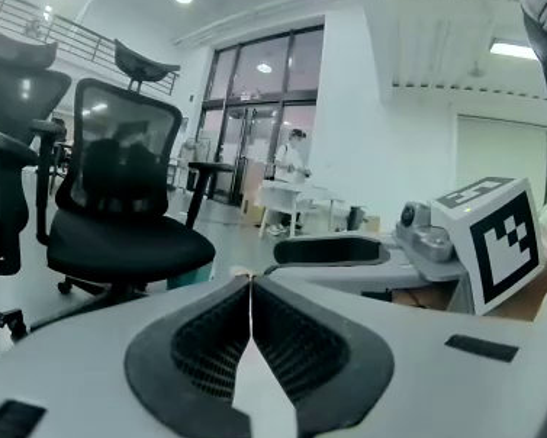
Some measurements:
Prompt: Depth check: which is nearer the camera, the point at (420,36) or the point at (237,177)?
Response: point at (420,36)

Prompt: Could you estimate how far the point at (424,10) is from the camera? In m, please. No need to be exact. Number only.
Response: 1.3

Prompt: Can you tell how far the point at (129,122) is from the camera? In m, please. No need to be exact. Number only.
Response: 0.8

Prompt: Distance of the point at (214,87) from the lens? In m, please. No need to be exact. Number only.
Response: 5.2

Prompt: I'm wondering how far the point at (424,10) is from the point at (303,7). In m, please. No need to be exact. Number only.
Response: 3.5

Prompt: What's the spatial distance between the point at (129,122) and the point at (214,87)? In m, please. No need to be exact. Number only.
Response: 5.5

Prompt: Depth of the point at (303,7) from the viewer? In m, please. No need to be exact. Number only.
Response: 3.4

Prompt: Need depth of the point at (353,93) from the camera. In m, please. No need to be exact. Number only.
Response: 3.4

